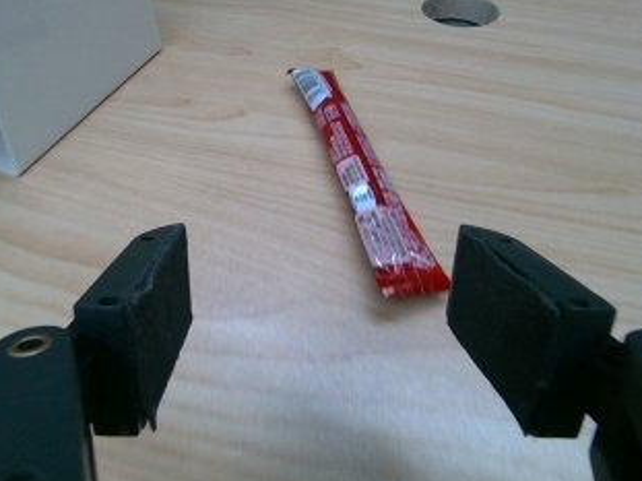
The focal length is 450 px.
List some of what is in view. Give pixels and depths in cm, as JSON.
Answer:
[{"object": "red sachet", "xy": [368, 197], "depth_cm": 17.8}]

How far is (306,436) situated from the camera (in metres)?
0.134

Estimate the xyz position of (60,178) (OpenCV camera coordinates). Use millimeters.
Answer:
(-122, -29, 201)

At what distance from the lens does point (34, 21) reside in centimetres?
18.6

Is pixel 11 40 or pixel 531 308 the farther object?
pixel 11 40

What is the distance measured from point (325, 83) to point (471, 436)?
0.171 m

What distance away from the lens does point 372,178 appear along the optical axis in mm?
185

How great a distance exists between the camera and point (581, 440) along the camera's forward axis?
0.441 feet

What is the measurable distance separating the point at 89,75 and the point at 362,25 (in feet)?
0.559

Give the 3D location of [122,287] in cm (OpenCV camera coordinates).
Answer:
(-3.3, 0.8, 7.2)

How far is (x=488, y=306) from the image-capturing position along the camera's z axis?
9.0 cm

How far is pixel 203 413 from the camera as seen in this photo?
0.136 metres

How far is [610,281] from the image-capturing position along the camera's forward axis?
171 millimetres

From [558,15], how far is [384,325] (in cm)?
26.1

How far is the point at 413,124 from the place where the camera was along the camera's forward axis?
0.749ft

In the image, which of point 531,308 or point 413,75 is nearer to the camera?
point 531,308

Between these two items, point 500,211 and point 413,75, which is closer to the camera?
point 500,211

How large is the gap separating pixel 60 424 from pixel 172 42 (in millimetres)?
283
